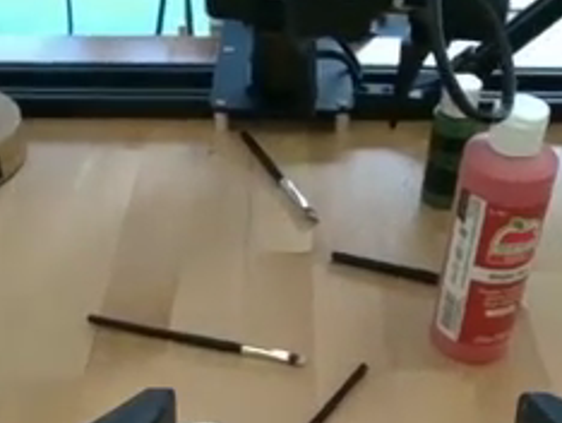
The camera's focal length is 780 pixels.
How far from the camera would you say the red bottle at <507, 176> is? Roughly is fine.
Approx. 40 cm
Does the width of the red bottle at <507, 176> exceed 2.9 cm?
Yep
